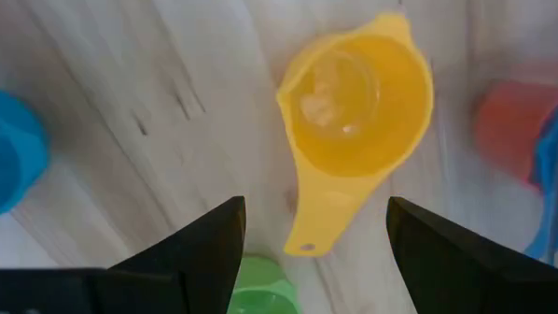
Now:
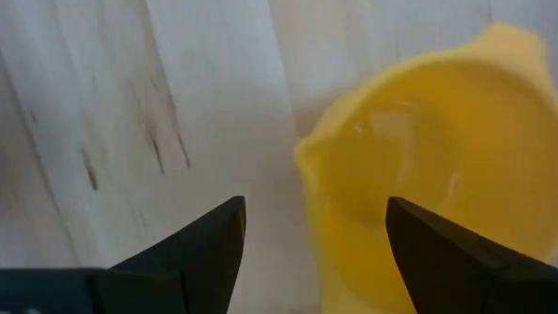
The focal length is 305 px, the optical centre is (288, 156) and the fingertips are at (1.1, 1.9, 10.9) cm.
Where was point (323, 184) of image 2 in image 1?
[295, 118]
